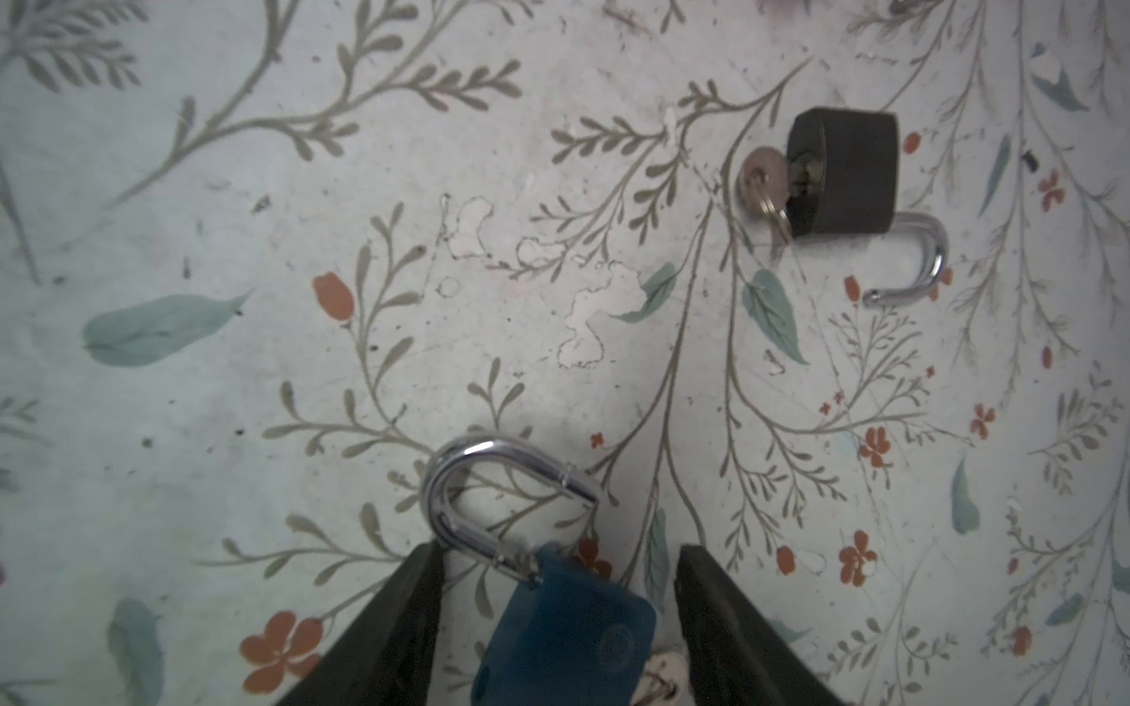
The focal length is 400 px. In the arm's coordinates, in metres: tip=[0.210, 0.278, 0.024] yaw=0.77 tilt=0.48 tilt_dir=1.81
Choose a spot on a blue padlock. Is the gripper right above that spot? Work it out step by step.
Blue padlock: at (571, 643)
Where the gripper would land: (555, 563)
Error right in the image ≈ 0.003 m
Error up in the image ≈ -0.016 m
Image right, in the arm's axes = (cos(yaw), sin(yaw)) = (cos(0.77), sin(0.77)) = (0.718, 0.696)
Image up, in the arm's axes = (-sin(yaw), cos(yaw)) = (-0.696, 0.718)
Move = error right · image right + error up · image up = 0.003 · (0.718, 0.696) + (-0.016) · (-0.696, 0.718) = (0.013, -0.009) m
Goal = tip + move = (0.210, 0.278) + (0.013, -0.009) = (0.223, 0.269) m
Distance to move = √(0.013² + (-0.009)²) = 0.016 m
Lined up (within 0.02 m)? 0.016 < 0.02, so yes
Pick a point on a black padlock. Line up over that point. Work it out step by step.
Black padlock: at (841, 155)
Where the gripper would land: (555, 563)
Error right in the image ≈ 0.079 m
Error up in the image ≈ 0.096 m
Image right, in the arm's axes = (cos(yaw), sin(yaw)) = (cos(0.77), sin(0.77)) = (0.718, 0.696)
Image up, in the arm's axes = (-sin(yaw), cos(yaw)) = (-0.696, 0.718)
Move = error right · image right + error up · image up = 0.079 · (0.718, 0.696) + 0.096 · (-0.696, 0.718) = (-0.010, 0.124) m
Goal = tip + move = (0.210, 0.278) + (-0.010, 0.124) = (0.200, 0.402) m
Distance to move = √((-0.010)² + 0.124²) = 0.124 m
Lined up before the move (within 0.02 m)? 0.124 ≥ 0.02, so no
